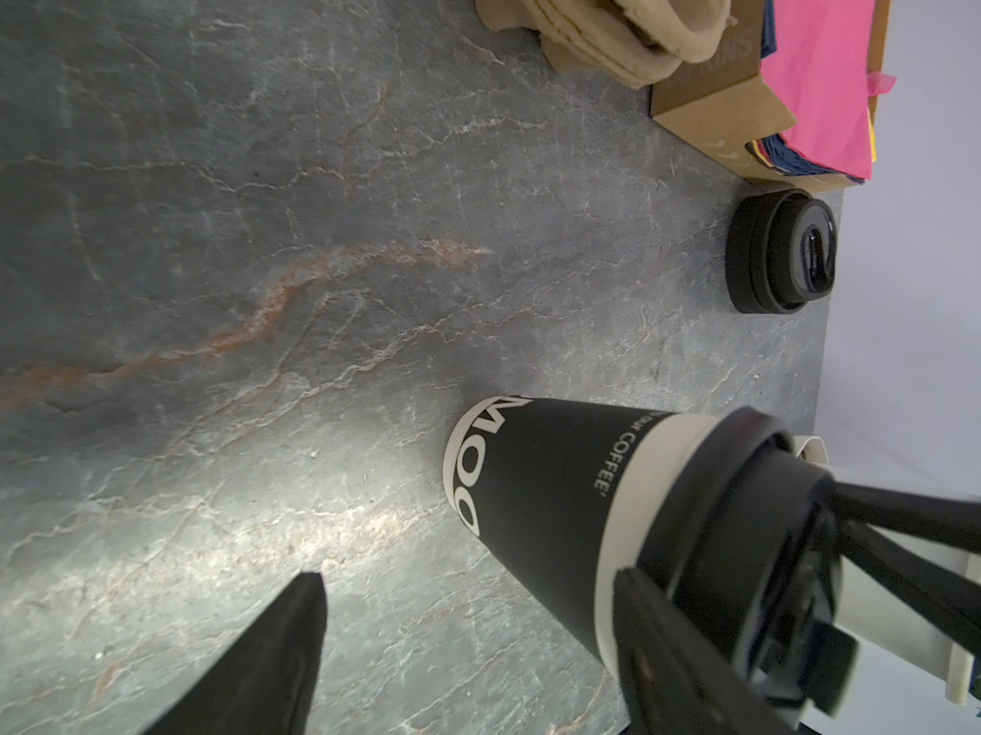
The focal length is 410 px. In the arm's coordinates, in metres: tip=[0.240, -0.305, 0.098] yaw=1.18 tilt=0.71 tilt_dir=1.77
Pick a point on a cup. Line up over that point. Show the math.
Cup: pixel (553, 497)
Where the gripper would land: (329, 483)
Error right in the picture ≈ 0.045 m
Error up in the picture ≈ 0.008 m (measured in the arm's xy plane; from this camera angle, the point appears below the landing spot)
Picture right, in the arm's axes = (cos(yaw), sin(yaw)) = (cos(1.18), sin(1.18)) = (0.381, 0.925)
Picture up, in the arm's axes = (-sin(yaw), cos(yaw)) = (-0.925, 0.381)
Move = error right × picture right + error up × picture up = 0.045 × (0.381, 0.925) + 0.008 × (-0.925, 0.381) = (0.010, 0.045) m
New position = tip + move = (0.240, -0.305) + (0.010, 0.045) = (0.250, -0.260) m
Distance to move = √(0.010² + 0.045²) = 0.046 m
Lined up already (within 0.02 m)? 0.046 ≥ 0.02, so no
